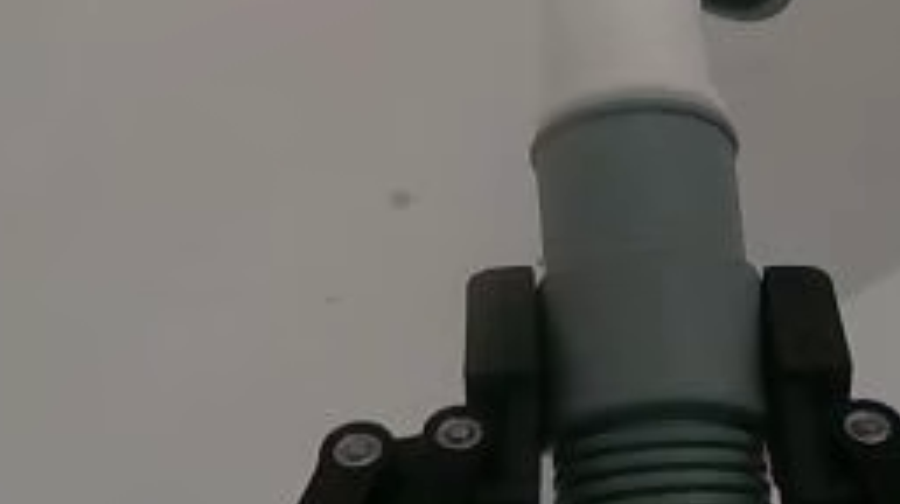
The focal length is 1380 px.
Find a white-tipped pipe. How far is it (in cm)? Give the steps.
Location: (625, 40)
Edges: (543, 19), (697, 12)
Size in the image = sqrt((697 - 543)^2 + (19 - 12)^2) = 154 px
Physical size: about 1.9 cm
Depth = focal length * physical size / size in the image = 1380 * 1.9 / 154 = 17.0 cm
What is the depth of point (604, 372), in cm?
14.5
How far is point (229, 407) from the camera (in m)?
0.32
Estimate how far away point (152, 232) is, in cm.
35.3
